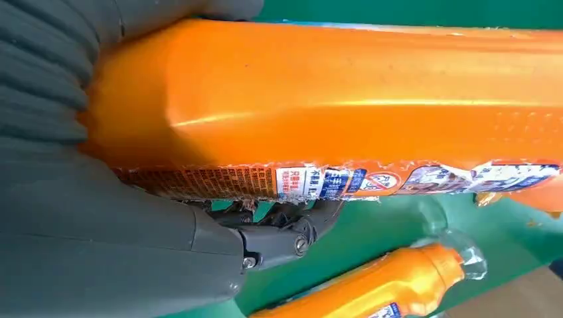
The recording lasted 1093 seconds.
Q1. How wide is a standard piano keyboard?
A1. A standard 88-key piano keyboard is about 1.2 metres wide.

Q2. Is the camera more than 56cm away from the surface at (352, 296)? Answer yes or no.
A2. No.

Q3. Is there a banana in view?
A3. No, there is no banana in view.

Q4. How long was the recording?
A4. 1093 seconds

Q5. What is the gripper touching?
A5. The gripper is touching a large, shiny orange container with a torn label.

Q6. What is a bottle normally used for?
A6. Holding liquids

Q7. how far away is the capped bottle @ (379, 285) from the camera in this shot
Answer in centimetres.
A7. I'd say 32.4cm.

